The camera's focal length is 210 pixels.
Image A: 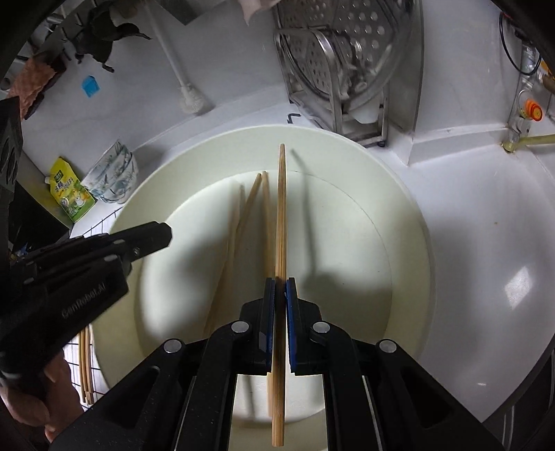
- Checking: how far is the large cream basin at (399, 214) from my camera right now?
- From the lens, the large cream basin at (399, 214) is about 13.5cm away.
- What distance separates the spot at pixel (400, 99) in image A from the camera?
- The spot at pixel (400, 99) in image A appears at a camera distance of 19.3cm.
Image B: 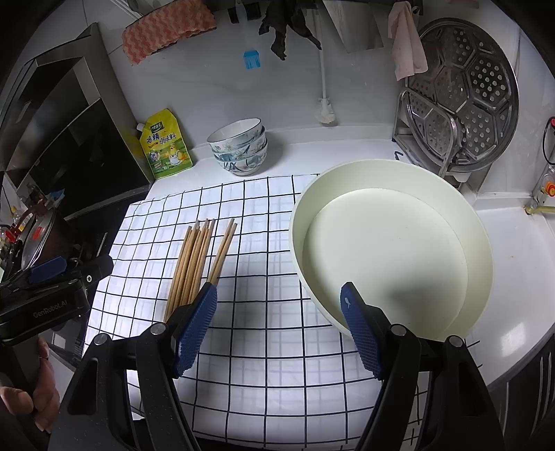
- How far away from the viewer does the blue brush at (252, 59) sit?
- The z-distance from the camera to the blue brush at (252, 59) is 29.2cm.
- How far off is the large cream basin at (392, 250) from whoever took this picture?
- The large cream basin at (392, 250) is at a depth of 27.2cm.
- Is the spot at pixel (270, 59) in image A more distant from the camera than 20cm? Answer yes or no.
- yes
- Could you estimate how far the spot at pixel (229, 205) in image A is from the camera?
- The distance between the lens and the spot at pixel (229, 205) in image A is 22.9cm.
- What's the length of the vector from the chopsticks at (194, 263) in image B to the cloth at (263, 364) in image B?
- A string stretched from the chopsticks at (194, 263) in image B to the cloth at (263, 364) in image B would measure 19.4cm.
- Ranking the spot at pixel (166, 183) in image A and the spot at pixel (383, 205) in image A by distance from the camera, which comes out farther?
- As for the spot at pixel (166, 183) in image A and the spot at pixel (383, 205) in image A, the farther away is the spot at pixel (166, 183) in image A.
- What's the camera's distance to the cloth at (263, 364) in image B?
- The camera's distance to the cloth at (263, 364) in image B comes out to 23.4cm.
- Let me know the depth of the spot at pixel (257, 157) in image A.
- In camera coordinates, the spot at pixel (257, 157) in image A has a depth of 23.0cm.
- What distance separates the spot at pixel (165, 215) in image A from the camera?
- From the lens, the spot at pixel (165, 215) in image A is about 24.1cm away.
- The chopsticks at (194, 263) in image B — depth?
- The range from the camera to the chopsticks at (194, 263) in image B is 33.2cm.
